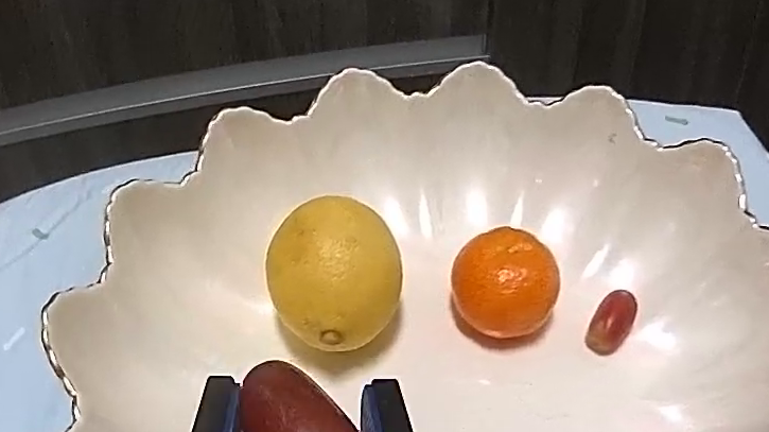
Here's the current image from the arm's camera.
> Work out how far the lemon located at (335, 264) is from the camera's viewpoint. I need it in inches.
From the viewpoint of this photo, the lemon located at (335, 264) is 9.2 inches away.
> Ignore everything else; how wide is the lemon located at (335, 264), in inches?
For the lemon located at (335, 264), the width is 2.0 inches.
